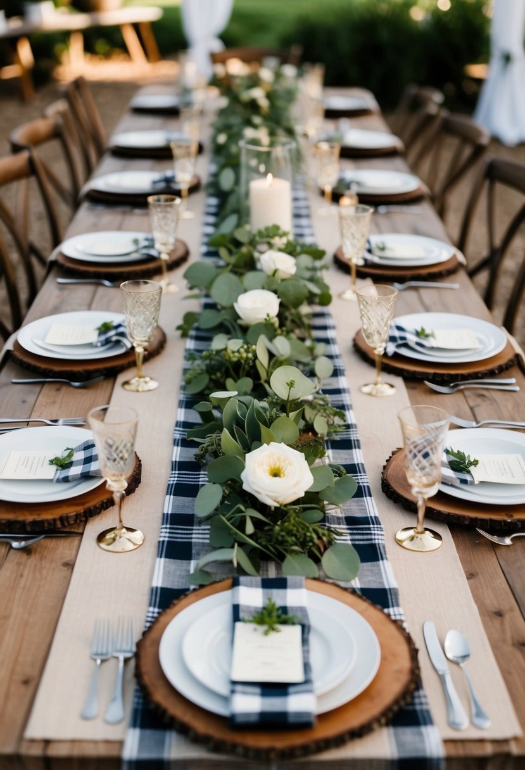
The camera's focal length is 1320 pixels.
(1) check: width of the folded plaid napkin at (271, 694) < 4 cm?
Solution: No
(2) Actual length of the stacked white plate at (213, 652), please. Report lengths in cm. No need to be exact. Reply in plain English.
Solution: I make the stacked white plate at (213, 652) about 27 cm.
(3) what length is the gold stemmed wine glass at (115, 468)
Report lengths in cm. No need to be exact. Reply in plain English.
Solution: I'd guess 20 cm.
